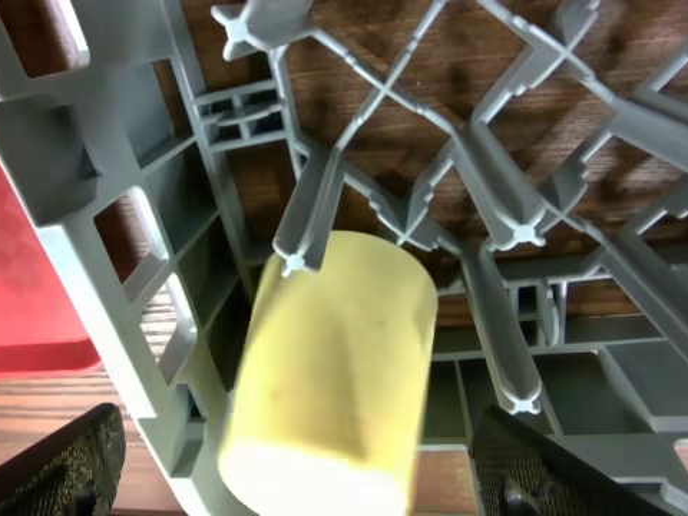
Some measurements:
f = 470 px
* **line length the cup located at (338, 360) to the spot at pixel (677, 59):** 14.5 cm
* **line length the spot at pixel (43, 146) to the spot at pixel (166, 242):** 5.2 cm
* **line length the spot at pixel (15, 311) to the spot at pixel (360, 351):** 21.6 cm
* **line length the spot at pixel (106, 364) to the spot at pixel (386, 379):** 8.4 cm
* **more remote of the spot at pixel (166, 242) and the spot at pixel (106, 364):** the spot at pixel (166, 242)
